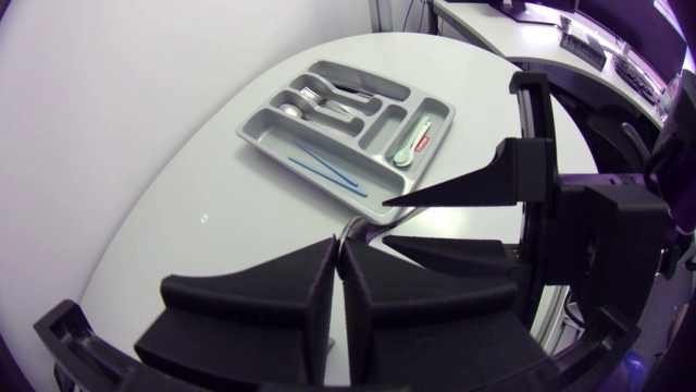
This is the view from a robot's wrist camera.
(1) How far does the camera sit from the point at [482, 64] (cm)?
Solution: 54.7 centimeters
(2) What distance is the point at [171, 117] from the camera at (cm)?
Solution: 53.9 centimeters
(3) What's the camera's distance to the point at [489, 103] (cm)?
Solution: 46.6 centimeters
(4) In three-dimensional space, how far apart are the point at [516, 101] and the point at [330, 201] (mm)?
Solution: 493 millimeters
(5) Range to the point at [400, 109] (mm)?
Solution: 445 millimeters
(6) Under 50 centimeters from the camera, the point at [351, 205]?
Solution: yep
